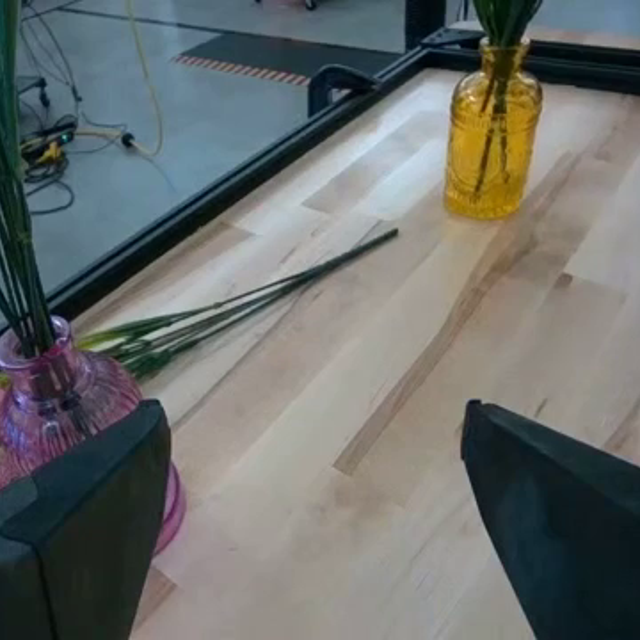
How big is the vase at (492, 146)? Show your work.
Physical size ≈ 12.2 cm
Endpoints: (487, 217), (500, 48)
Apparent size = √((500 - 487)² + (217 - 48)²) = 169 px
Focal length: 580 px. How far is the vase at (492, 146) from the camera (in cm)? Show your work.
Distance = focal length × physical size / apparent size = 580 × 12.2 / 169 = 41.9 cm
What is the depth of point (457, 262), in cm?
42.5
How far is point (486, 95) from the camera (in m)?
0.41
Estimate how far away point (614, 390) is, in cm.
32.4
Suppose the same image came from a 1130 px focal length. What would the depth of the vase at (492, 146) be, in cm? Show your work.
Distance = focal length × physical size / apparent size = 1130 × 12.2 / 169 = 81.6 cm
